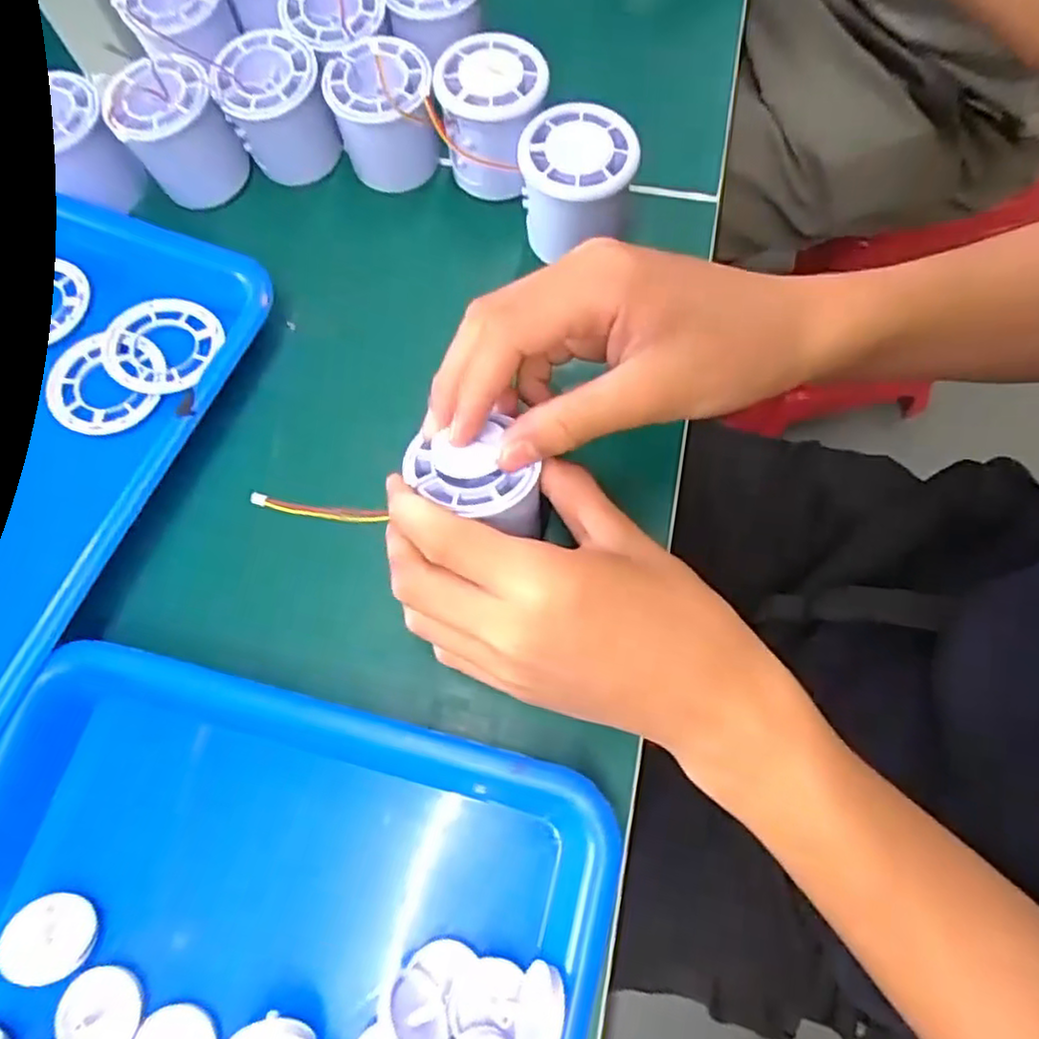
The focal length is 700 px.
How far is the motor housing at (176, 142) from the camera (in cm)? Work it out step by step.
Endpoints: (130, 63), (232, 199)
Physical size ≈ 9.2 cm
Size in pixels = √((232 − 130)² + (199 − 63)²) = 170 px
Depth = focal length × physical size / size in pixels = 700 × 9.2 / 170 = 37.9 cm
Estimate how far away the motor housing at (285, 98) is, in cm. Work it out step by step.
Endpoints: (251, 31), (298, 187)
Physical size ≈ 9.0 cm
Size in pixels = √((298 − 251)² + (187 − 31)²) = 163 px
Depth = focal length × physical size / size in pixels = 700 × 9.0 / 163 = 38.7 cm
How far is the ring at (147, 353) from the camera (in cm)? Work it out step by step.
Endpoints: (101, 345), (223, 345)
Physical size ≈ 6.3 cm
Size in pixels = 223 − 101 = 122 px
Depth = focal length × physical size / size in pixels = 700 × 6.3 / 122 = 36.1 cm
